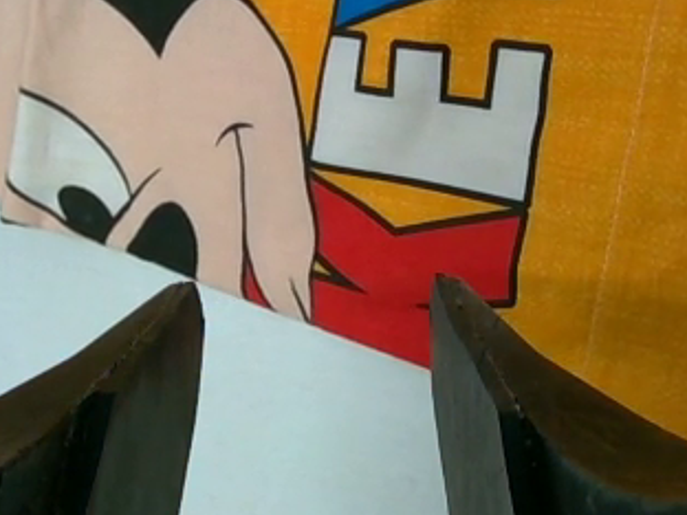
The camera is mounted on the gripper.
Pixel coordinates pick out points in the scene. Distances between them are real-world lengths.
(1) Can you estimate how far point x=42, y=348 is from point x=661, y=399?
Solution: About 25.5 centimetres.
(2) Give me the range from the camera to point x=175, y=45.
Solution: About 29.8 centimetres.
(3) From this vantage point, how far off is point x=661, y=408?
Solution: It's 21.5 centimetres away.
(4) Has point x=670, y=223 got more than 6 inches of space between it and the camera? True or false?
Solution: true
